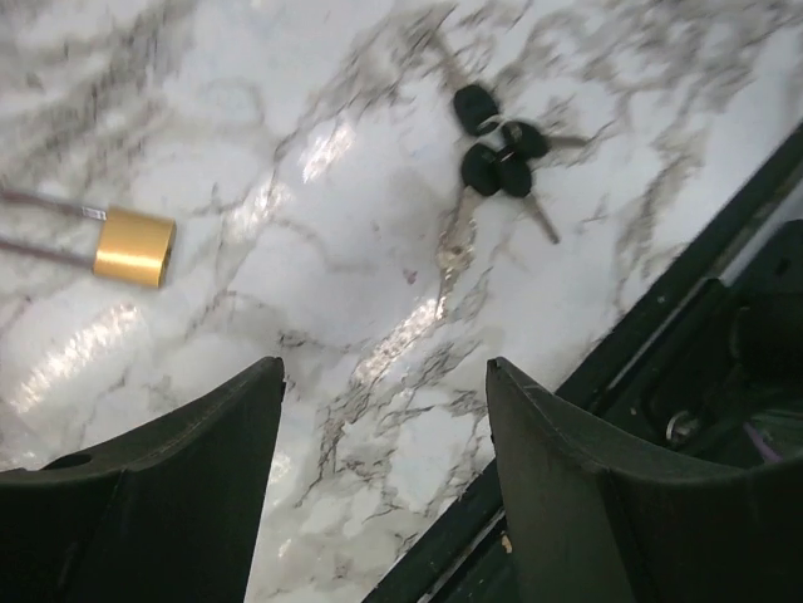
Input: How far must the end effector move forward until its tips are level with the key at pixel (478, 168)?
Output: 14.7 centimetres
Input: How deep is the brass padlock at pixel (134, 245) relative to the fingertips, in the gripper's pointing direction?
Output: 6.7 centimetres
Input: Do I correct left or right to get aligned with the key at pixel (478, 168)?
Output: right
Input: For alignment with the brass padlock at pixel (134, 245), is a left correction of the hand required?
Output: yes
